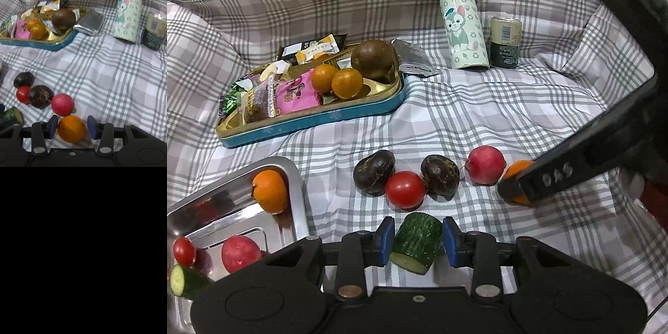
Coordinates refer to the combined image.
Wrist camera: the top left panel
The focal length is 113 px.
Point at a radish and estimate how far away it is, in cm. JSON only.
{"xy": [62, 104], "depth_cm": 16.3}
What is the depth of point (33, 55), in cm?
26.1
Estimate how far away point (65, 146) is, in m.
0.163
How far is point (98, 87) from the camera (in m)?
0.198
